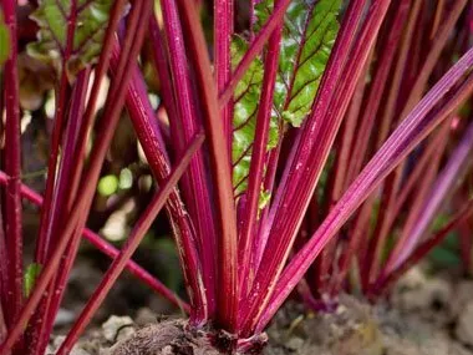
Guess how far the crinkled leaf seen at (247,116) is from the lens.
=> 67.4 cm
